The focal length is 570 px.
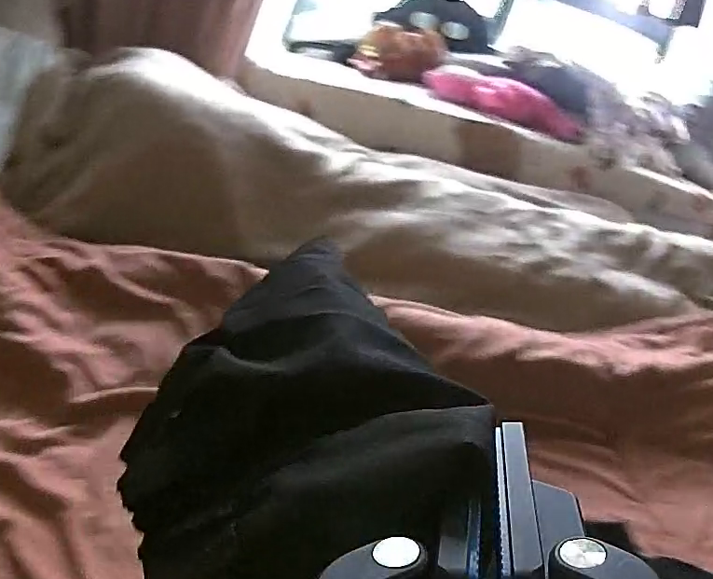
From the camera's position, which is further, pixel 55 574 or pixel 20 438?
pixel 20 438

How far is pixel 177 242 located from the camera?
2.590 feet

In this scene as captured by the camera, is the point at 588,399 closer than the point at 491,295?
Yes

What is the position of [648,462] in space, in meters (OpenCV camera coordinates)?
(0.369, 0.230, 0.646)

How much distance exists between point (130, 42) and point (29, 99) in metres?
0.50

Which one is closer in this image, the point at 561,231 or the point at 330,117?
the point at 561,231

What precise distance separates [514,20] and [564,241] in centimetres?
144.7

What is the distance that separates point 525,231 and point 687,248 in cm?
35.8

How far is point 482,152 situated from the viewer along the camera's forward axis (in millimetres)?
1420

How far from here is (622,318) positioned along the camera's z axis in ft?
2.84

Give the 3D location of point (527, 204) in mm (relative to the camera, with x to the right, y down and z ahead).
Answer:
(313, -158, 1016)

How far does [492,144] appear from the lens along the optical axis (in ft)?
4.67

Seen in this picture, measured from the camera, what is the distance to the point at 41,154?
2.437 ft

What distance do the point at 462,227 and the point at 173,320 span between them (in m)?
0.50

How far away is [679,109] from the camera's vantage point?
1705 millimetres

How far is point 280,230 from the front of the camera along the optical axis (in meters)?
0.86

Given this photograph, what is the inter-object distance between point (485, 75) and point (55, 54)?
1179mm

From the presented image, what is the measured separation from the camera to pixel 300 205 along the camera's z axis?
2.908 ft

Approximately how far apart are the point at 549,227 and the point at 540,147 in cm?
54.0

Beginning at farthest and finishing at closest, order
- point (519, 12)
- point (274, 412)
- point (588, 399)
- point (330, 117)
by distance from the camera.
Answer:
point (519, 12)
point (330, 117)
point (588, 399)
point (274, 412)

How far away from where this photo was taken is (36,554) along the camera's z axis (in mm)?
380

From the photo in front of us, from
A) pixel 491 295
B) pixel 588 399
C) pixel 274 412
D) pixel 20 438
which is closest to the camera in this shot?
pixel 274 412

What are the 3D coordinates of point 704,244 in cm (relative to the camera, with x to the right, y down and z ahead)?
(70.6, -9.4, 101.4)
